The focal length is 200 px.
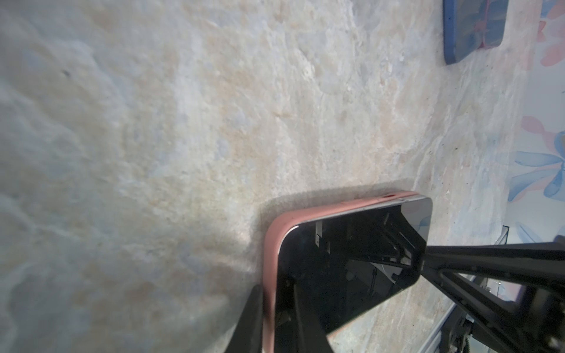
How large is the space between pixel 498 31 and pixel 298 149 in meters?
0.29

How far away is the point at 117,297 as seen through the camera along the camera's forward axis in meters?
0.07

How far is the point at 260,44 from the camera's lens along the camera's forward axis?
0.267 feet

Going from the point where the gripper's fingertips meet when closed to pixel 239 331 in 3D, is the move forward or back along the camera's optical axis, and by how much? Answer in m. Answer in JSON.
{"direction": "back", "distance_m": 0.029}

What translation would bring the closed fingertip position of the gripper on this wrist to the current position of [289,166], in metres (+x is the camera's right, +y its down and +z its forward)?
(0.007, -0.058, 0.004)

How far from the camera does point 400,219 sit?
136 millimetres

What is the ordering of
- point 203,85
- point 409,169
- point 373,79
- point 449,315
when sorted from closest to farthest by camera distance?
1. point 203,85
2. point 373,79
3. point 409,169
4. point 449,315

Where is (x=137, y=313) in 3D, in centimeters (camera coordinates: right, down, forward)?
(-5.0, 4.4, 7.0)

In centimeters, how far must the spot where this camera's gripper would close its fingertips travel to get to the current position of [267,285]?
0.9

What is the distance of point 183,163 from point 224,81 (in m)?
0.03

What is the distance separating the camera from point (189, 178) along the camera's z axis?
0.07m

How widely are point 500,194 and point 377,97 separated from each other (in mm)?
471

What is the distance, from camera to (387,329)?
0.19 meters

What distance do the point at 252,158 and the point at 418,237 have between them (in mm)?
146

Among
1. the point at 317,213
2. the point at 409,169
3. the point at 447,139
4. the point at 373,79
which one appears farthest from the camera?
the point at 447,139

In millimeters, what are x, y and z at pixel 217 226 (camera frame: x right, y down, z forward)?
(-25, 18, 82)

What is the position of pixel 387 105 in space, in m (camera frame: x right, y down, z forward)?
(0.077, -0.049, 0.137)

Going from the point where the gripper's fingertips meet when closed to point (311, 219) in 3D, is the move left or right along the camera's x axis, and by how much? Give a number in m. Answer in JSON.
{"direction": "right", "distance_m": 0.017}

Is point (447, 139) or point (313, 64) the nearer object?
point (313, 64)

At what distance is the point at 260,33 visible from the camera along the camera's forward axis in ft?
0.26

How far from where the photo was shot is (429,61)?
0.525 feet

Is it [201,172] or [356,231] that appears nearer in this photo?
[201,172]

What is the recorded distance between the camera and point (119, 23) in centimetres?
5.7

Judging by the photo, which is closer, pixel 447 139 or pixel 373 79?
pixel 373 79

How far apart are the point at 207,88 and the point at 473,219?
0.41m

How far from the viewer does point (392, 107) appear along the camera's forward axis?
5.51 inches

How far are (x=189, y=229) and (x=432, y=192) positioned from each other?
9.00 inches
